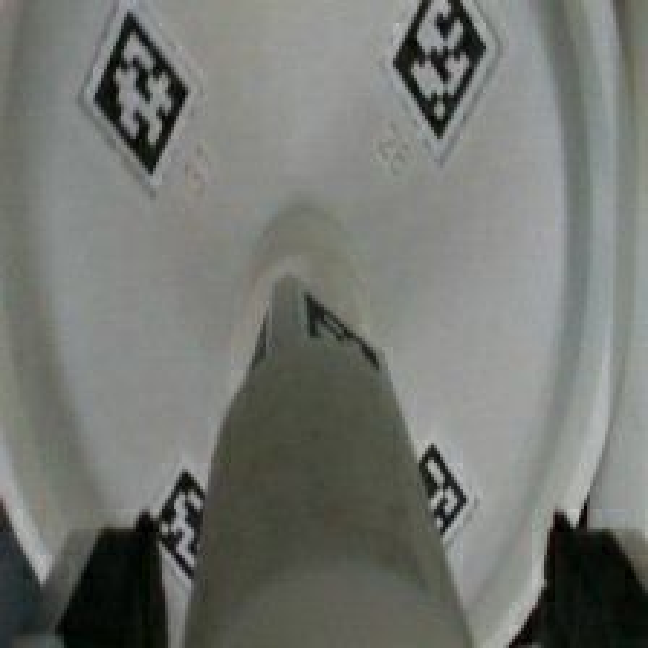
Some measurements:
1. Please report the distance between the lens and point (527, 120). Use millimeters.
approximately 142 mm
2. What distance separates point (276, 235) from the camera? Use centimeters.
approximately 14.5 cm
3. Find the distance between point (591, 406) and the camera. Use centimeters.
approximately 15.3 cm
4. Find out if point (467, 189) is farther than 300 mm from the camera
nope
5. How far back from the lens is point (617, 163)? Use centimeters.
approximately 13.4 cm
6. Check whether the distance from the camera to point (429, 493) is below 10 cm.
nope
